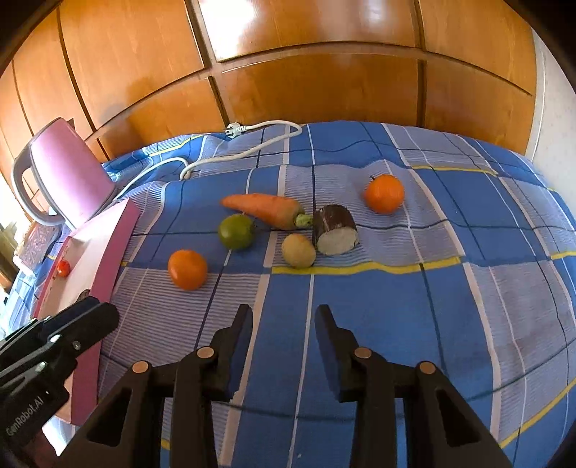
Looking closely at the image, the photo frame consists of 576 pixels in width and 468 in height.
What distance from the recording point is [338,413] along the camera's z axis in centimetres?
10.1

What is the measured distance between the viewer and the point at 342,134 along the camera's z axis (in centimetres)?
30.5

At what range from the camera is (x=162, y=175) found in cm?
33.5

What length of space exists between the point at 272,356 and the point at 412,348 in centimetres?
9.3

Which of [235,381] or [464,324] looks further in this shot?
[464,324]

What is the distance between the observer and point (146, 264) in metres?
0.21

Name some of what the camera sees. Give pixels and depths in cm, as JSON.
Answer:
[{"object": "wooden panelled wall", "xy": [324, 72], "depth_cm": 29.2}, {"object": "yellowish fruit", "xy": [297, 250], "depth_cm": 17.1}, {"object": "carrot", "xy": [264, 209], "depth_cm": 20.5}]

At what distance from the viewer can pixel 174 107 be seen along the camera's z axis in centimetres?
35.3

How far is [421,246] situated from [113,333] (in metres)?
0.30

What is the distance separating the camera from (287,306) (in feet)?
0.52

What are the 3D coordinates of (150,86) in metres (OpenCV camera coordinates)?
(-0.280, -0.349, 0.306)

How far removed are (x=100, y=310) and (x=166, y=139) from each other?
45.8 cm

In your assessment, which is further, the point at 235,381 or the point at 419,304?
the point at 419,304

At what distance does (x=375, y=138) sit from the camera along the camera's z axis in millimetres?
284

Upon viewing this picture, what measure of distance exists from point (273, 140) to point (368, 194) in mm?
198

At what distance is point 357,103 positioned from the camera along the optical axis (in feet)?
1.08

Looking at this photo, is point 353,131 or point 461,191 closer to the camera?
point 461,191

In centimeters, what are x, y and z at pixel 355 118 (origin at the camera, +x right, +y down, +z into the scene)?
(13.8, -25.4, 35.4)
